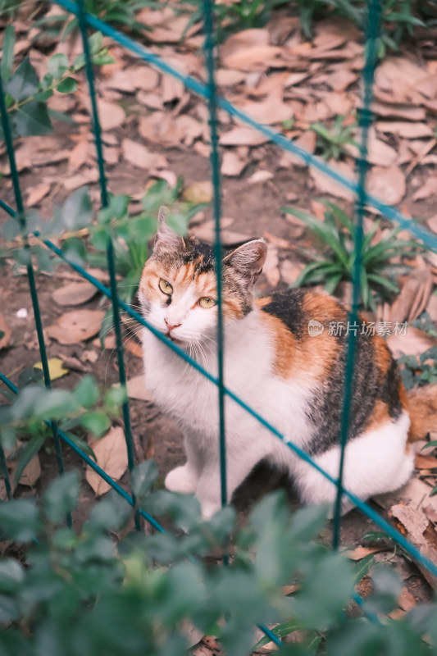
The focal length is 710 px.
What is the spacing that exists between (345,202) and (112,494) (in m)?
2.64

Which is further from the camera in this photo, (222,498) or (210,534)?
(222,498)

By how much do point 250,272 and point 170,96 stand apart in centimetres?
219

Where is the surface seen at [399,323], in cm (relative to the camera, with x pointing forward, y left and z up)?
(310, -79, 2)

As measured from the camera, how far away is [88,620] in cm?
86

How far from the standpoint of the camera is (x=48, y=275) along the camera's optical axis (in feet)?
10.7

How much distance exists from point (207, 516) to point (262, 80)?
2.73 meters

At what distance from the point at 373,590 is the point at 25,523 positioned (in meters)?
1.52

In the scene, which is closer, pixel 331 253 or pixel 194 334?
pixel 194 334

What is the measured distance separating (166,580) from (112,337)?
2183 mm

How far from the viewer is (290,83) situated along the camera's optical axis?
4.11 meters

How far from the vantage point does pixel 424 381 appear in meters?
2.88

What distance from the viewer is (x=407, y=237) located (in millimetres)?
3391

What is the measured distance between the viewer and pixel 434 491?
2.50 m

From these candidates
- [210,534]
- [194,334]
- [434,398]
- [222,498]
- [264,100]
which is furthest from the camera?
[264,100]

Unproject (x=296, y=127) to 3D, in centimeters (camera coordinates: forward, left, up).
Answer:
(390, -43, 110)

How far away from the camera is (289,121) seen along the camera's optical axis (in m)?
3.91

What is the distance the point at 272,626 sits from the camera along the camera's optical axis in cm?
215

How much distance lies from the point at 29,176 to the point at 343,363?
2116 millimetres

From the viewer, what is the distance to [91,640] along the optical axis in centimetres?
86

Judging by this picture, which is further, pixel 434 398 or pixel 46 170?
pixel 46 170

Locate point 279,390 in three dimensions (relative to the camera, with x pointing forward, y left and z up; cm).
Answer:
(229, -20, -20)

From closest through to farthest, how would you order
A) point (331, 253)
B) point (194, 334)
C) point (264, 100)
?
1. point (194, 334)
2. point (331, 253)
3. point (264, 100)
